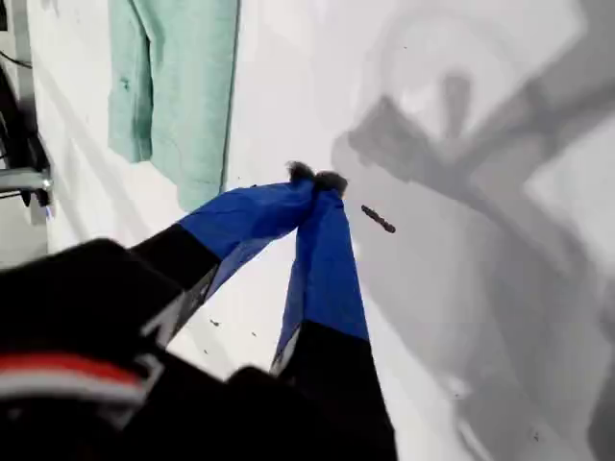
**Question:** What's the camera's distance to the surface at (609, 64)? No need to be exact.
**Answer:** 121 mm.

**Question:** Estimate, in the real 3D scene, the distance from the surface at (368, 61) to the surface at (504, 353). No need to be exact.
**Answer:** 118 mm.

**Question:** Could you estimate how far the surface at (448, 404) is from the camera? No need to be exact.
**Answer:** 193 mm.

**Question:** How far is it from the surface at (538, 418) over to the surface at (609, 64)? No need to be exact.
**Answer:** 114 mm.

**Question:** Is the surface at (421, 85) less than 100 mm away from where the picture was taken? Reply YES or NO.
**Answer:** NO.

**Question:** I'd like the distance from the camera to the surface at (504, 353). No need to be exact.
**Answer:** 167 mm.

